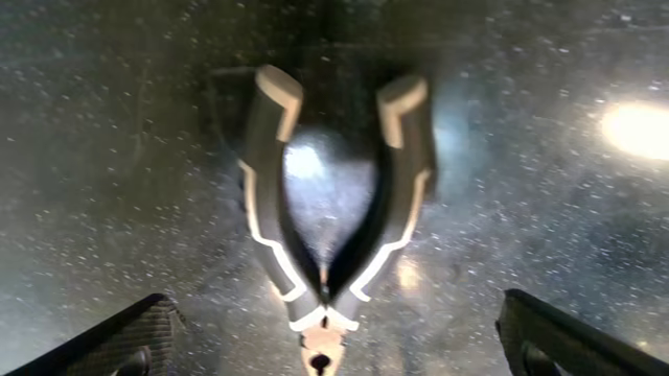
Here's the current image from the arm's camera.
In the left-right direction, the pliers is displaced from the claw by 0.003 meters to the left.
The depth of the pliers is 0.132 meters.
